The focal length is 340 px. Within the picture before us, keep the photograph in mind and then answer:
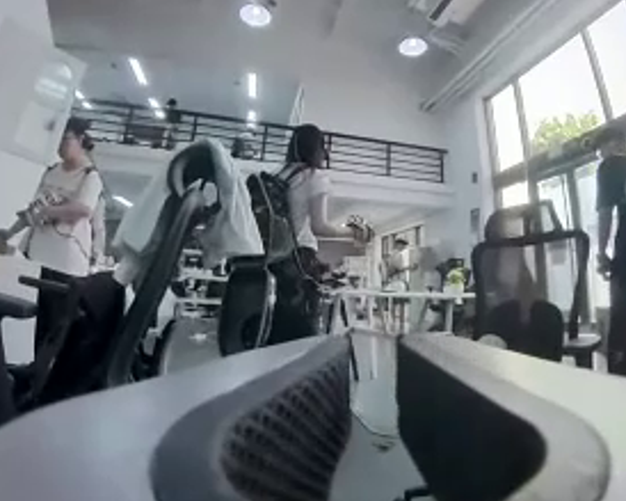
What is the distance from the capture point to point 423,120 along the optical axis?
615.8cm

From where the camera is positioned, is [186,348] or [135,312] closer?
[135,312]

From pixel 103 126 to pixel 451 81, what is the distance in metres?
6.381

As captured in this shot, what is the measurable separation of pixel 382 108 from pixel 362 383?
5.152 m

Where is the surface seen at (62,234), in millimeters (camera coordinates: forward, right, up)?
(1711, -1342, 23)

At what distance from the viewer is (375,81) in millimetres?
6101

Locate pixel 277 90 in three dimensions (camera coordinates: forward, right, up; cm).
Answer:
(620.3, -76.1, 305.6)

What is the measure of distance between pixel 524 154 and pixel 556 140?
0.638 metres

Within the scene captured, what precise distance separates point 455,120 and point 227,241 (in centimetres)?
617.3

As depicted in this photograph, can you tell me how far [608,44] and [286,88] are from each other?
5528mm

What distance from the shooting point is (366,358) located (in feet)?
9.726

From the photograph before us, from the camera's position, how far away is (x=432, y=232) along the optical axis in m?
6.505

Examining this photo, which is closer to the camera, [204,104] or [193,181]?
[193,181]

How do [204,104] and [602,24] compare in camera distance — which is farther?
[204,104]

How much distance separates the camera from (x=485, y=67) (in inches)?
187.94

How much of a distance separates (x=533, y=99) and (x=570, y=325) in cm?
487.2

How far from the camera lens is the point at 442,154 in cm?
615.8

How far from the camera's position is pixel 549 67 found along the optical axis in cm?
393.0

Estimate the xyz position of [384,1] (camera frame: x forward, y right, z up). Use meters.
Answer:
(4.776, 1.150, 4.238)

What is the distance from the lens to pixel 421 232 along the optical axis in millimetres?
6718

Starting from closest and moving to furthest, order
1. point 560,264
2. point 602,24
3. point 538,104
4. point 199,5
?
point 560,264
point 602,24
point 538,104
point 199,5

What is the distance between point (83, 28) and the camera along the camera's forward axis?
16.634 ft

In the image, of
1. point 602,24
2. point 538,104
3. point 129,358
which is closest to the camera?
point 129,358
